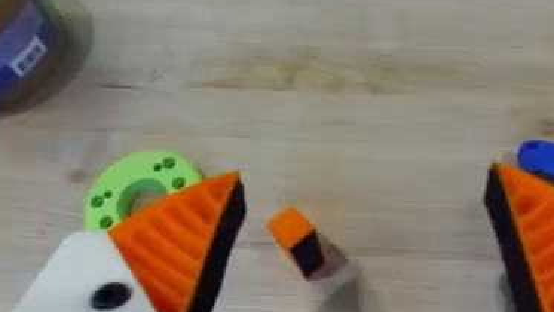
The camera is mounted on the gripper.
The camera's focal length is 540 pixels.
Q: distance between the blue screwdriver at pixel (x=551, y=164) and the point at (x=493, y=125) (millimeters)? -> approx. 68 mm
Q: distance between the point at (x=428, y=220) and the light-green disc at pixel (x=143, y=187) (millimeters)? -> approx. 218 mm
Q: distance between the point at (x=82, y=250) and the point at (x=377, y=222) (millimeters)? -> approx. 289 mm
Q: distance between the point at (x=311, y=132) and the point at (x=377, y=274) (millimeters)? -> approx. 126 mm
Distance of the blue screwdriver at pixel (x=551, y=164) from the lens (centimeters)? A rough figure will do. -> approx. 36 cm
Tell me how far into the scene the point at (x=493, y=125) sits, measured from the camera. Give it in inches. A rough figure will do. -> approx. 16 in
